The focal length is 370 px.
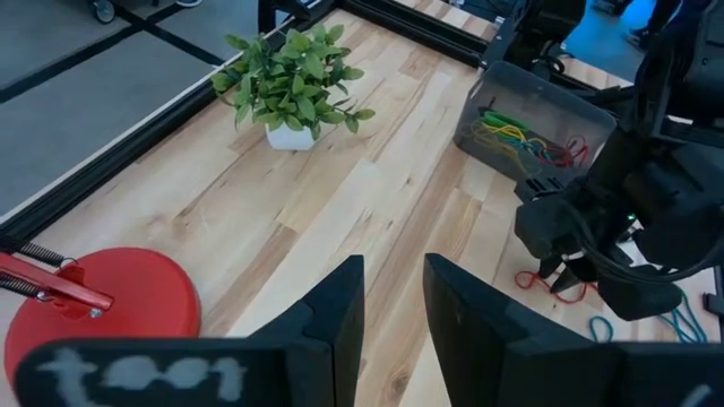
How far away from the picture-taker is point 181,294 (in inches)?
13.50

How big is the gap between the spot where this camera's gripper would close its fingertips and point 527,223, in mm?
276

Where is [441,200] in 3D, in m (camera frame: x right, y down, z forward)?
(0.104, -0.009, 0.492)

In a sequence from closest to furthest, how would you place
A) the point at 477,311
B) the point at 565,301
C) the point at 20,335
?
the point at 477,311 → the point at 20,335 → the point at 565,301

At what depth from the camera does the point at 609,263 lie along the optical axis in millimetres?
321

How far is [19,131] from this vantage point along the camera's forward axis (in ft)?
4.74

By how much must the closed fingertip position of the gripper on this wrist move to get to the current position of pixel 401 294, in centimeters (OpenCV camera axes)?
(3.1, 7.8, 29.7)

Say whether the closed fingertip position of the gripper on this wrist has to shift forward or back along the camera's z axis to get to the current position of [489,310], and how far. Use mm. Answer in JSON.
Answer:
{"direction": "back", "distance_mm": 39}

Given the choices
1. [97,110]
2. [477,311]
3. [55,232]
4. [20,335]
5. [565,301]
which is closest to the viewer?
[477,311]

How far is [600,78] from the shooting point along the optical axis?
73.2 centimetres

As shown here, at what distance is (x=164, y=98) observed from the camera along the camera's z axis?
167.3 centimetres

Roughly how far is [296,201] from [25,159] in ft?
5.02

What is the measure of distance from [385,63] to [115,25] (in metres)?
1.97

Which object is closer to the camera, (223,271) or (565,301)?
(223,271)

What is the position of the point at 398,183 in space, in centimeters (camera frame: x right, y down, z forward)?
(4.7, -3.2, 49.6)

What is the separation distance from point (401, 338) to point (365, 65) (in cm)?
46.3

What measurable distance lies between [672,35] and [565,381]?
1.087ft

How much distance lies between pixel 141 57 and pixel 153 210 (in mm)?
1799

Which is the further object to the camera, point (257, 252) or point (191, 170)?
point (191, 170)

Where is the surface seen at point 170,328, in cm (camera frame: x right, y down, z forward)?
(-17.3, 10.8, 32.4)

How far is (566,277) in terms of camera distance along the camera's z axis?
386 millimetres

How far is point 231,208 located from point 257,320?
5.50 inches

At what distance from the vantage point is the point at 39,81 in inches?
63.07

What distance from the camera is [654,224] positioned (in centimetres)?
25.2

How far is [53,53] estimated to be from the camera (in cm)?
171.3

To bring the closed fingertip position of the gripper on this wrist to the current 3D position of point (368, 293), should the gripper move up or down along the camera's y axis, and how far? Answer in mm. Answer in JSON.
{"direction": "down", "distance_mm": 75}
